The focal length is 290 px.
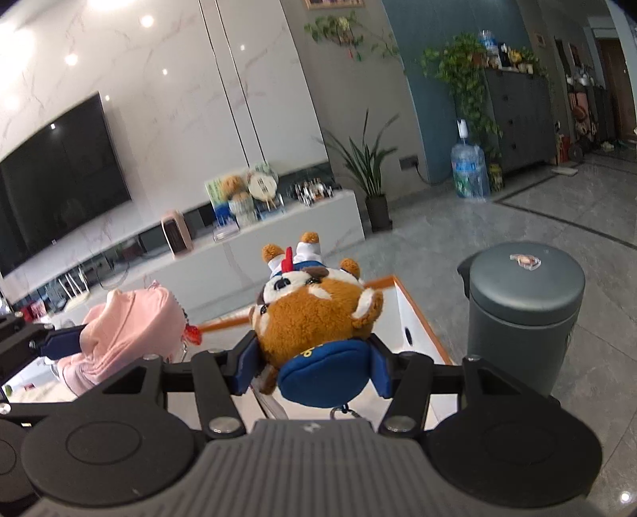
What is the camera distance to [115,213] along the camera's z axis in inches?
58.30

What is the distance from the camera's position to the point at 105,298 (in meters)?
1.359

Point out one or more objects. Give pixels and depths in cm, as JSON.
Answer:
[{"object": "orange box", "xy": [418, 314], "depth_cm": 27.2}, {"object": "plush toy", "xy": [319, 314], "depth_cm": 11.3}]

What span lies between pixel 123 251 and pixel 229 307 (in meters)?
0.795

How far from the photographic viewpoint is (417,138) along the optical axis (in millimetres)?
1972

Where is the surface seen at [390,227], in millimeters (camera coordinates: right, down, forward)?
(476, -259, 1799)

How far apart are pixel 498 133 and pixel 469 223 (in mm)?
917

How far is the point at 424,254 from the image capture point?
143.6 cm

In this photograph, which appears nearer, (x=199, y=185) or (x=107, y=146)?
(x=107, y=146)

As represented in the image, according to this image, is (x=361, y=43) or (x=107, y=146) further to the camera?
(x=361, y=43)

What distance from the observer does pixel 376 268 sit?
4.779 ft

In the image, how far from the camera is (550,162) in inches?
88.23

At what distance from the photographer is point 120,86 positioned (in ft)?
4.016

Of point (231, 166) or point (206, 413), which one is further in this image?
point (231, 166)

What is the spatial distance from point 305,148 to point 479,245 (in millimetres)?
1147

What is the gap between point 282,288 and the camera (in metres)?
0.124

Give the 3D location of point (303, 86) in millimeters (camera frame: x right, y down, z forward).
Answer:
(-56, -1114, 1588)

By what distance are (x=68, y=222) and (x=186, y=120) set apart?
92.4 centimetres
